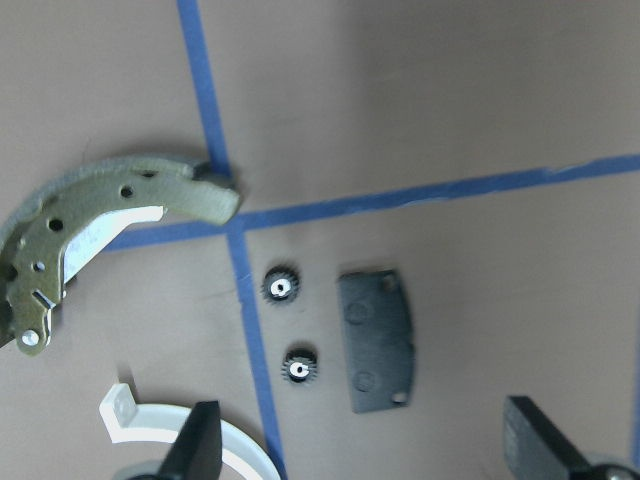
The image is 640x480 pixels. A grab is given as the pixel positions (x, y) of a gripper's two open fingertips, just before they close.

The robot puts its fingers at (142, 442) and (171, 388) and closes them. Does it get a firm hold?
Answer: Yes

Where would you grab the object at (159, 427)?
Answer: [[123, 444], [156, 386]]

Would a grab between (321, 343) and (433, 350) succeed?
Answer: Yes

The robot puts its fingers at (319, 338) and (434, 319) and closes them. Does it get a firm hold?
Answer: Yes

